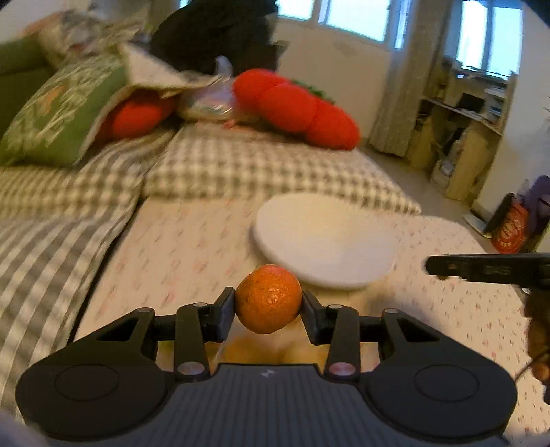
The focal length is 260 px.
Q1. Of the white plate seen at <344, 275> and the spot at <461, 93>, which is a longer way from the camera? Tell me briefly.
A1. the spot at <461, 93>

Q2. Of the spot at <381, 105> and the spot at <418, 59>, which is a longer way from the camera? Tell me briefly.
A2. the spot at <381, 105>

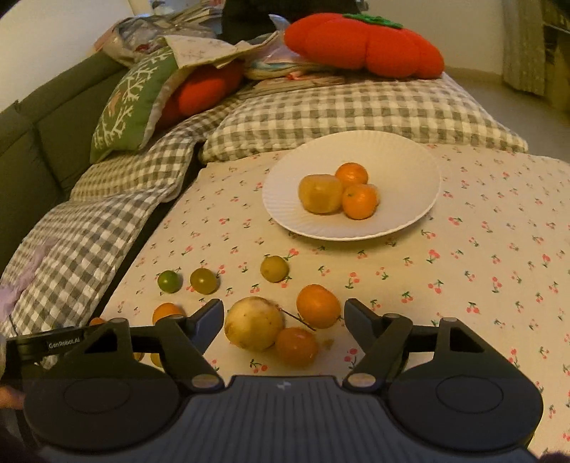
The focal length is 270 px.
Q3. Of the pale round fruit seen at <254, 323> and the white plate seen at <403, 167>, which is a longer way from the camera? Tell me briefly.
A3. the white plate

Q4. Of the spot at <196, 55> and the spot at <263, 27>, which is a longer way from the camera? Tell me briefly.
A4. the spot at <263, 27>

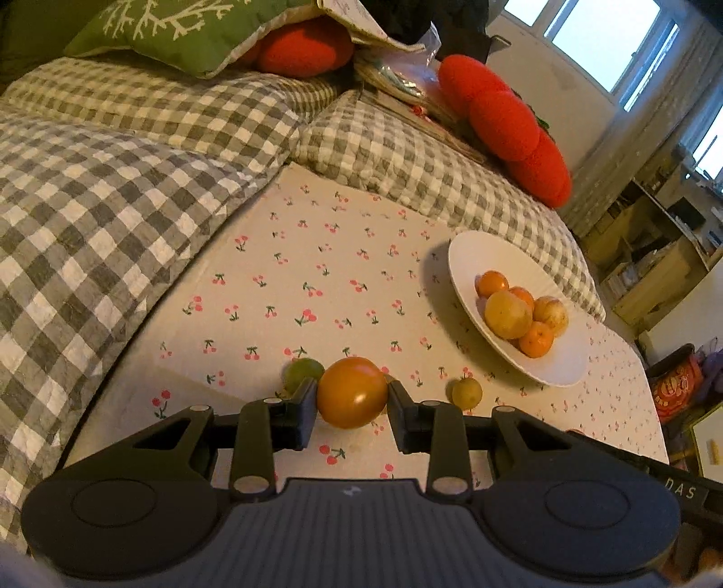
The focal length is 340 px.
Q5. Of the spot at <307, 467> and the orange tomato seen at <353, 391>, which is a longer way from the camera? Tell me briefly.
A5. the spot at <307, 467>

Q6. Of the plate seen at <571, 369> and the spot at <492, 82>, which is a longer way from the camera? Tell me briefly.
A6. the spot at <492, 82>

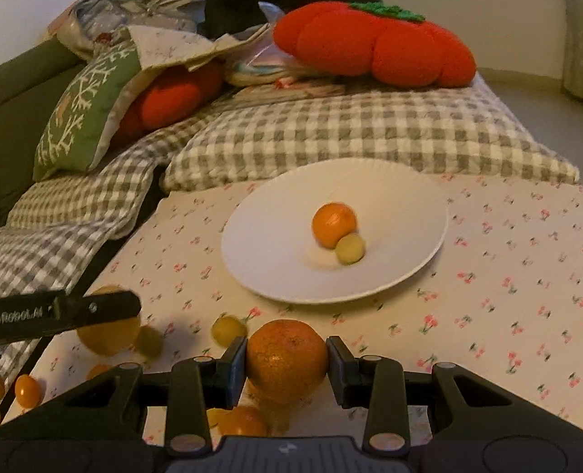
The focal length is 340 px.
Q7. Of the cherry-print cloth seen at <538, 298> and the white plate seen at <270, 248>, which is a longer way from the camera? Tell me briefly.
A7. the white plate

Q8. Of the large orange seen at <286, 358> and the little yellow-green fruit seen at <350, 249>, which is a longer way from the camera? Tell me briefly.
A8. the little yellow-green fruit

